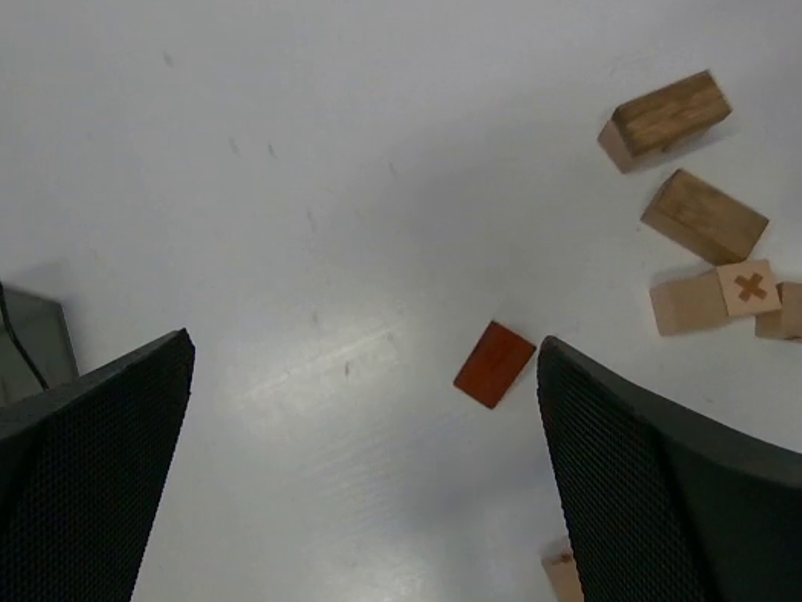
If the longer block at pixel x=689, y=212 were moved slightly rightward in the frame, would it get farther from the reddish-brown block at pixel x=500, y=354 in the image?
yes
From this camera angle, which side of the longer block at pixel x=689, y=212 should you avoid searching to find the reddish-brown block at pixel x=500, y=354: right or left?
right
